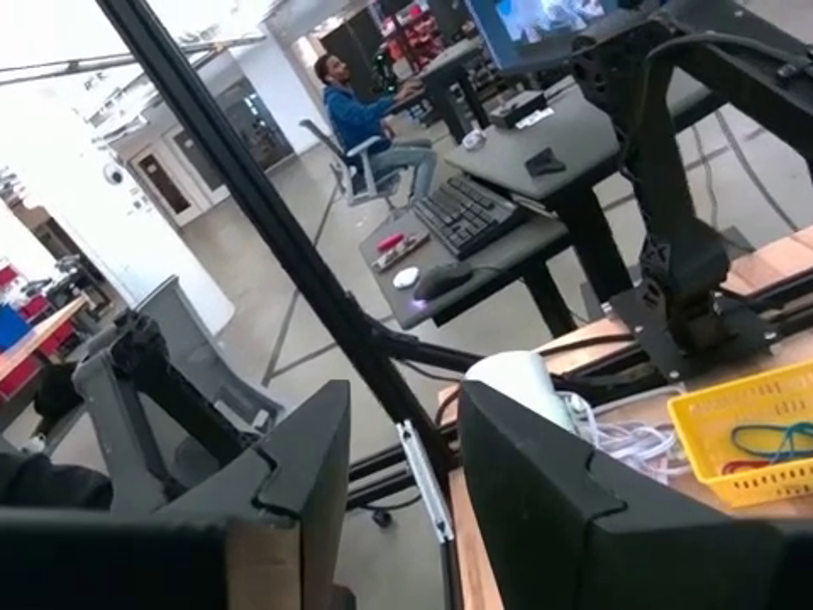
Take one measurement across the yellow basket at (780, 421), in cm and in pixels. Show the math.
Physical size ≈ 11.9 cm
Edges: (769, 372), (799, 496)
Size in pixels = sqrt((799 - 769)^2 + (496 - 372)^2) = 128 px
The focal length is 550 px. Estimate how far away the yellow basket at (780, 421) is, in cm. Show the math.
Distance from the camera = focal length * physical size / size in pixels = 550 * 11.9 / 128 = 51.1 cm
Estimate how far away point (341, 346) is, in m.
0.666
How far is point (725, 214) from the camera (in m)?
2.202
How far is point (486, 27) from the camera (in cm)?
132.7
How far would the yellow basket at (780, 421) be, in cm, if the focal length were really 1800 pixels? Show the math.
Distance from the camera = focal length * physical size / size in pixels = 1800 * 11.9 / 128 = 167.3 cm
